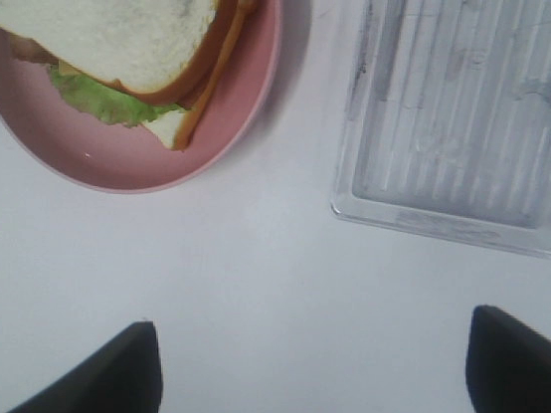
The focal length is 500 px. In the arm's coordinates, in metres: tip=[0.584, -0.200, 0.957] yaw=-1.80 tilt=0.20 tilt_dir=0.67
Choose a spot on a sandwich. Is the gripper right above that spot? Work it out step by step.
Sandwich: pixel (132, 64)
Spot straight below the gripper: (348, 193)
Error right in the picture: about -0.118 m
Error up in the picture: about 0.075 m
Picture right, in the arm's axes = (cos(yaw), sin(yaw)) = (cos(-1.80), sin(-1.80)) = (-0.227, -0.974)
Picture up, in the arm's axes = (-sin(yaw), cos(yaw)) = (0.974, -0.227)
Move = error right * picture right + error up * picture up = -0.118 * (-0.227, -0.974) + 0.075 * (0.974, -0.227) = (0.100, 0.098) m
Goal = tip + move = (0.584, -0.200) + (0.100, 0.098) = (0.684, -0.102) m
Length of the move = sqrt(0.100^2 + 0.098^2) = 0.140 m
Lined up (within 0.02 m)? 0.140 >= 0.02, so no
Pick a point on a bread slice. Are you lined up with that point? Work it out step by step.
Bread slice: pixel (148, 49)
Spot straight below the gripper: (348, 193)
Error right in the picture: about -0.109 m
Error up in the picture: about 0.083 m
Picture right, in the arm's axes = (cos(yaw), sin(yaw)) = (cos(-1.80), sin(-1.80)) = (-0.227, -0.974)
Picture up, in the arm's axes = (-sin(yaw), cos(yaw)) = (0.974, -0.227)
Move = error right * picture right + error up * picture up = -0.109 * (-0.227, -0.974) + 0.083 * (0.974, -0.227) = (0.106, 0.087) m
Goal = tip + move = (0.584, -0.200) + (0.106, 0.087) = (0.690, -0.113) m
Length of the move = sqrt(0.106^2 + 0.087^2) = 0.137 m
Lined up (within 0.02 m)? 0.137 >= 0.02, so no
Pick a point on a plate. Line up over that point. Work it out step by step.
Plate: pixel (106, 158)
Spot straight below the gripper: (348, 193)
Error right in the picture: about -0.164 m
Error up in the picture: about 0.017 m
Picture right, in the arm's axes = (cos(yaw), sin(yaw)) = (cos(-1.80), sin(-1.80)) = (-0.227, -0.974)
Picture up, in the arm's axes = (-sin(yaw), cos(yaw)) = (0.974, -0.227)
Move = error right * picture right + error up * picture up = -0.164 * (-0.227, -0.974) + 0.017 * (0.974, -0.227) = (0.054, 0.156) m
Goal = tip + move = (0.584, -0.200) + (0.054, 0.156) = (0.638, -0.044) m
Length of the move = sqrt(0.054^2 + 0.156^2) = 0.165 m
Lined up to begin with (within 0.02 m)? 0.165 >= 0.02, so no
